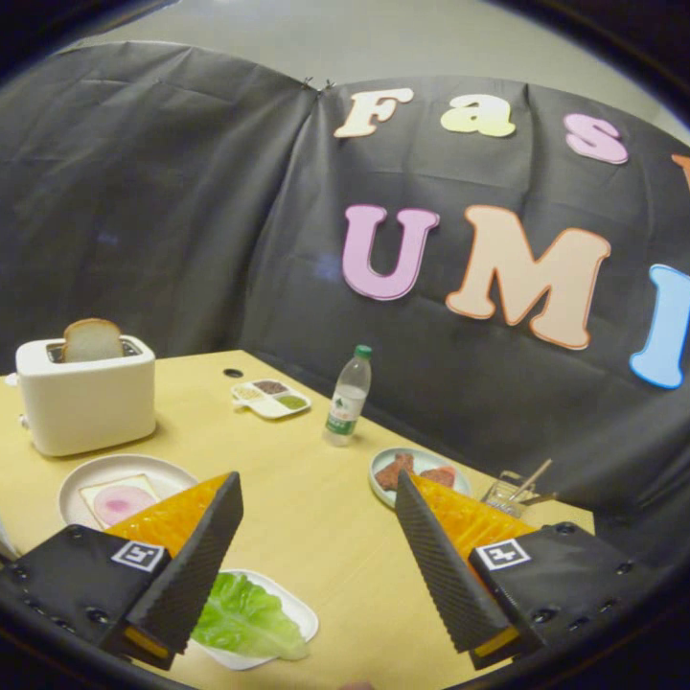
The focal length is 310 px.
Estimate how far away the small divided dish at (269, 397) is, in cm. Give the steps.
Actual span ≈ 18.2 cm
Edge pixels: (232, 399), (309, 399)
Span in the image = 309 − 232 = 77 px
Distance from the camera = focal length × actual span / span in the image = 310 × 18.2 / 77 = 73.3 cm
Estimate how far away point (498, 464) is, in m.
0.659
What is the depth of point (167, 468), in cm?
37.4
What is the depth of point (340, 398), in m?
0.580
